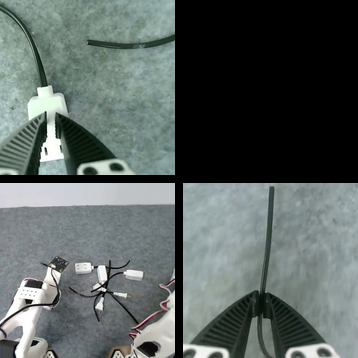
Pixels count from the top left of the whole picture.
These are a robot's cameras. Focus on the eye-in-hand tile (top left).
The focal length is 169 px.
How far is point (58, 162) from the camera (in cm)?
14.1
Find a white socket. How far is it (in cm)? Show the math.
Location: (47, 104)
Opposite edges: (43, 87), (55, 159)
Apparent size = √((55 − 43)² + (159 − 87)²) = 73 px
Actual size ≈ 5.5 cm
Depth = focal length × actual size / apparent size = 169 × 5.5 / 73 = 12.7 cm
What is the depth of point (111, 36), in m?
0.116
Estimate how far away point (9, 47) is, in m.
0.118
